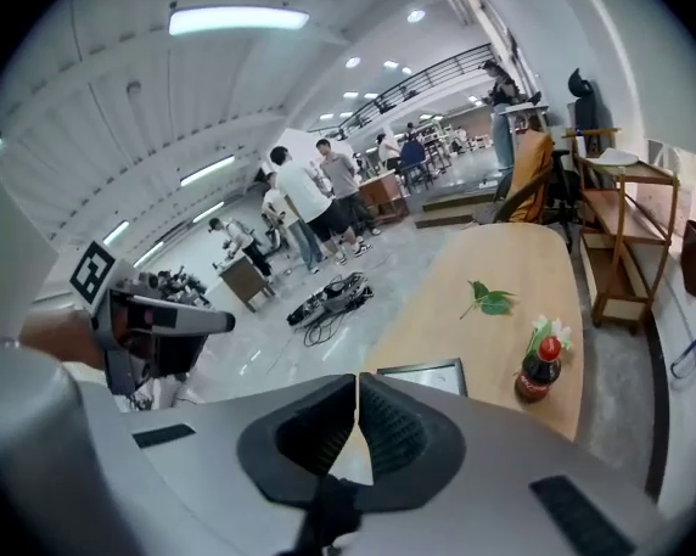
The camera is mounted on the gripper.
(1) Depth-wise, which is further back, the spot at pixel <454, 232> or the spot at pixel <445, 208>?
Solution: The spot at pixel <445, 208>.
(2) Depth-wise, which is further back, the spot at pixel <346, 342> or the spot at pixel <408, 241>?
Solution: The spot at pixel <408, 241>.
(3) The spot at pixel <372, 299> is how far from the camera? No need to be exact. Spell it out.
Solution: One hundred fifty-one centimetres.
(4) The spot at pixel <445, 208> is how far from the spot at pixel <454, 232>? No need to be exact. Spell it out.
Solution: Fifty-nine centimetres.
